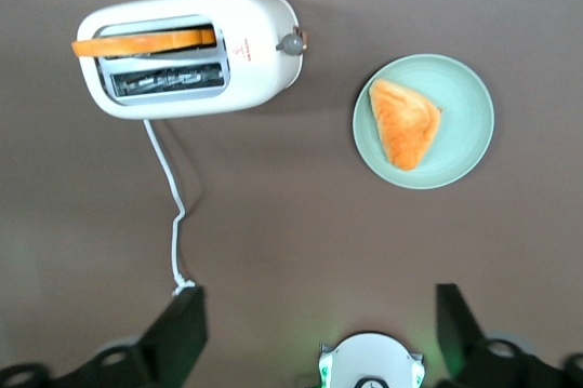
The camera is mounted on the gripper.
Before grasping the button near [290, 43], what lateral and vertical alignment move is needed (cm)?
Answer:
5.8 cm to the left, 12.0 cm up.
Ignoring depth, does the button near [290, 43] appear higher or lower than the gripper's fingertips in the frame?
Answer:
Higher.
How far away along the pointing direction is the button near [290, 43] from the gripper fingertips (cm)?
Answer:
32.1 cm.
